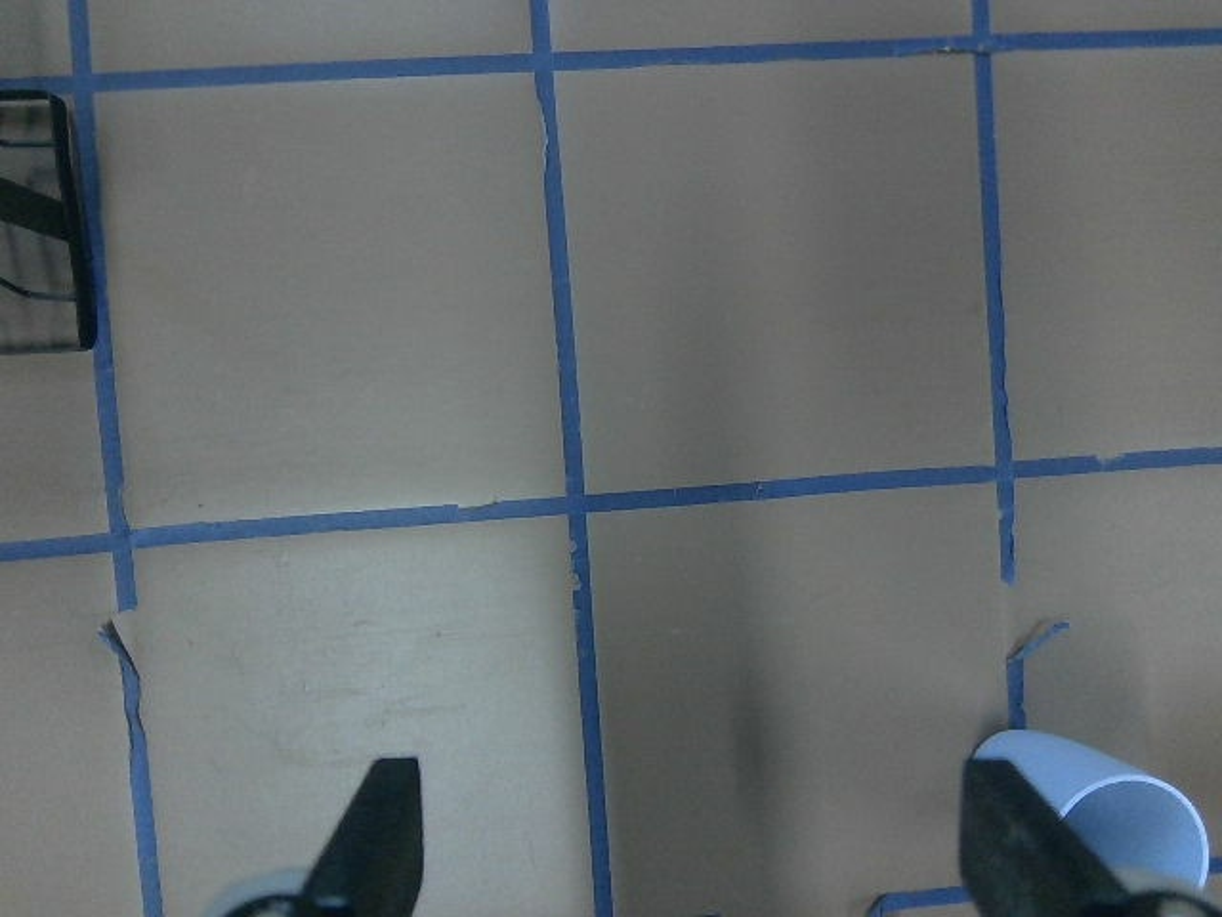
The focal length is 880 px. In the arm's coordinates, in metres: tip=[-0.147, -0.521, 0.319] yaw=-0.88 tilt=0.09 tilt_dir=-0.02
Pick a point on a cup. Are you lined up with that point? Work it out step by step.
Cup: pixel (1127, 812)
Where the gripper would land: (603, 545)
Gap right in the picture ≈ 0.260 m
Gap up in the picture ≈ -0.132 m
Picture right, in the arm's axes = (cos(yaw), sin(yaw)) = (cos(-0.88), sin(-0.88)) = (0.637, -0.771)
Picture up, in the arm's axes = (-sin(yaw), cos(yaw)) = (0.771, 0.637)
Move = gap right * picture right + gap up * picture up = 0.260 * (0.637, -0.771) + (-0.132) * (0.771, 0.637) = (0.064, -0.285) m
Goal = tip + move = (-0.147, -0.521) + (0.064, -0.285) = (-0.083, -0.806) m
Length of the move = sqrt(0.064^2 + (-0.285)^2) = 0.292 m
Lined up (within 0.02 m)? 0.292 >= 0.02, so no
